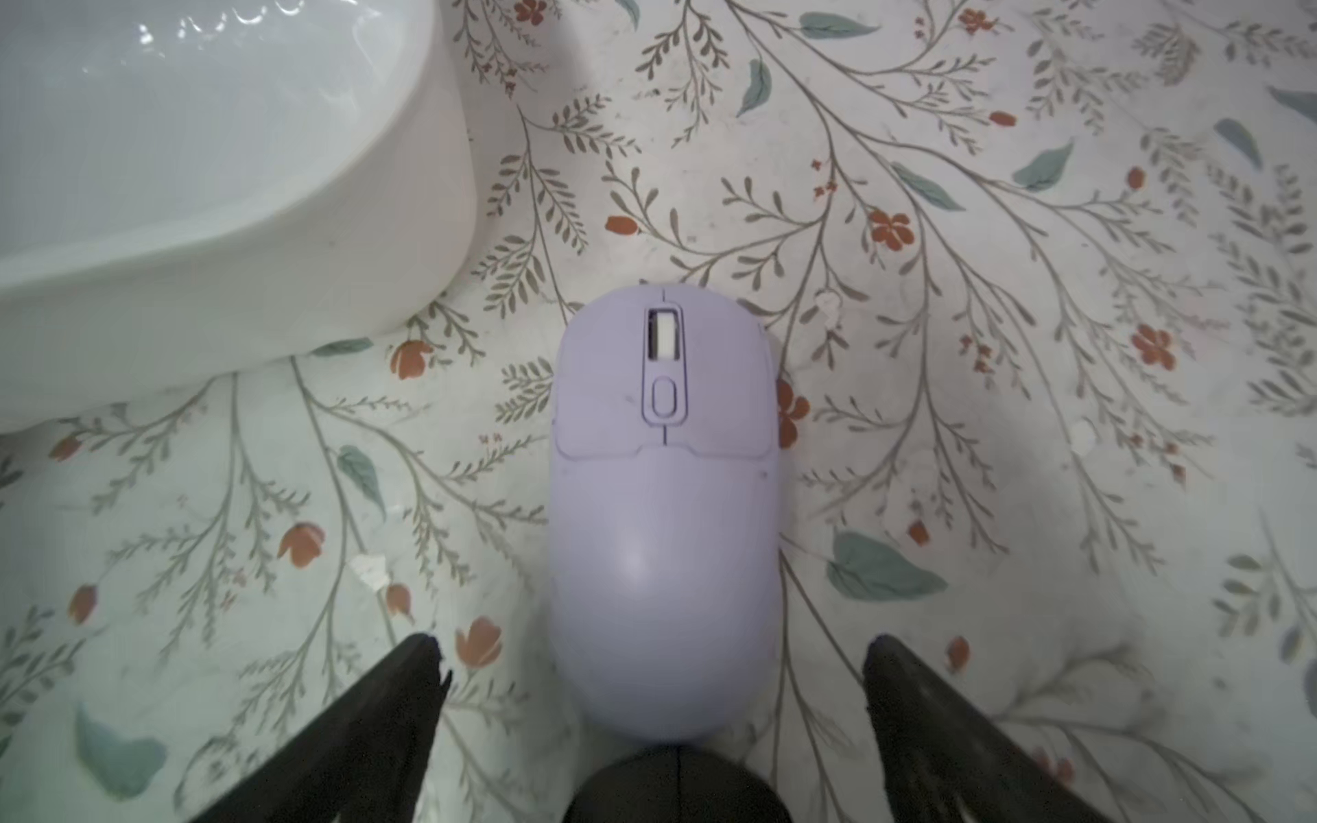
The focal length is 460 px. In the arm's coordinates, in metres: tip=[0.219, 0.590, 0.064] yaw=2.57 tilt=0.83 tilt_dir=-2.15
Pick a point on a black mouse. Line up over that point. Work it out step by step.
Black mouse: pixel (676, 785)
Spot straight below the gripper: (655, 664)
Offset right in the picture ≈ 0.005 m
Offset up in the picture ≈ -0.024 m
Picture right, in the arm's axes = (cos(yaw), sin(yaw)) = (cos(2.57), sin(2.57)) = (-0.841, 0.541)
Picture up, in the arm's axes = (-sin(yaw), cos(yaw)) = (-0.541, -0.841)
Move = offset right × picture right + offset up × picture up = 0.005 × (-0.841, 0.541) + (-0.024) × (-0.541, -0.841) = (0.009, 0.023) m
Goal = tip + move = (0.219, 0.590) + (0.009, 0.023) = (0.228, 0.613) m
Distance to move = √(0.009² + 0.023²) = 0.025 m
Already lined up (within 0.02 m)? 0.025 ≥ 0.02, so no
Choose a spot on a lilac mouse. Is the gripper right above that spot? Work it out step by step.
Lilac mouse: pixel (666, 549)
Spot straight below the gripper: (655, 664)
Offset right in the picture ≈ 0.002 m
Offset up in the picture ≈ 0.021 m
Picture right, in the arm's axes = (cos(yaw), sin(yaw)) = (cos(2.57), sin(2.57)) = (-0.841, 0.541)
Picture up, in the arm's axes = (-sin(yaw), cos(yaw)) = (-0.541, -0.841)
Move = offset right × picture right + offset up × picture up = 0.002 × (-0.841, 0.541) + 0.021 × (-0.541, -0.841) = (-0.013, -0.017) m
Goal = tip + move = (0.219, 0.590) + (-0.013, -0.017) = (0.206, 0.573) m
Distance to move = √((-0.013)² + (-0.017)²) = 0.021 m
Lined up (within 0.02 m)? 0.021 ≥ 0.02, so no
